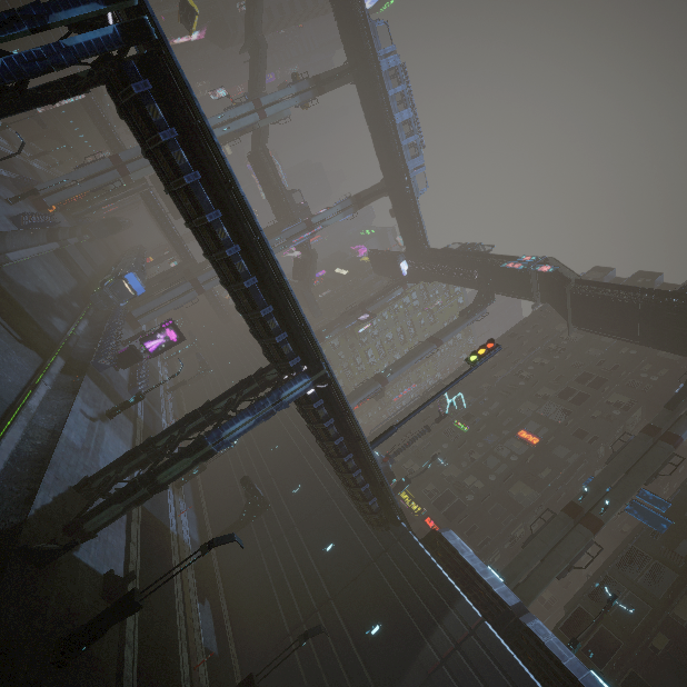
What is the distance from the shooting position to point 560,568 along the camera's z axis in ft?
69.9

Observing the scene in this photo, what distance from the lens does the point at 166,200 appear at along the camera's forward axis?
2495 inches

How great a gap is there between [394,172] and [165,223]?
3805 centimetres

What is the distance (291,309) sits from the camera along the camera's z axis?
15.1 meters

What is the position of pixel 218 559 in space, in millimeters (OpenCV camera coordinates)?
(-9160, 15867, 26010)

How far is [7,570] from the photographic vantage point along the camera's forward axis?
35.1 feet

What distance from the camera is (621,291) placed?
30.5 m

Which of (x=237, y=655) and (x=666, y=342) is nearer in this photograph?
(x=237, y=655)

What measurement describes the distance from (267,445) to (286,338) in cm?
2209

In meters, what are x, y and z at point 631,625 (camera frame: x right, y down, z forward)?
(18.12, 17.71, 21.99)

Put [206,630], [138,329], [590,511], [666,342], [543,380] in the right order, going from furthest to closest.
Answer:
[138,329]
[543,380]
[666,342]
[590,511]
[206,630]

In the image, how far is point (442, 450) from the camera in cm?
3810

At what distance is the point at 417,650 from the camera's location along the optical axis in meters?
17.1

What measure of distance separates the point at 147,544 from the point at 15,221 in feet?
92.8

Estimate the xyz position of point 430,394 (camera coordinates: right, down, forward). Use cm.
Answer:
(1135, 660, 4605)

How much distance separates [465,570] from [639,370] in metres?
33.6

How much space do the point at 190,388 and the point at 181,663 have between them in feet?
131

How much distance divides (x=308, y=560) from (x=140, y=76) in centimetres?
2558

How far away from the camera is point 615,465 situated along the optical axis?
24917mm

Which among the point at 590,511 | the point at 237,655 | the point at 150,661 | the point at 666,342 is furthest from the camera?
the point at 666,342

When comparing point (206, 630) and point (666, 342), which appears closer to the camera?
point (206, 630)

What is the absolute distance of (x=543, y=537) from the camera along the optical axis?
75.1 feet
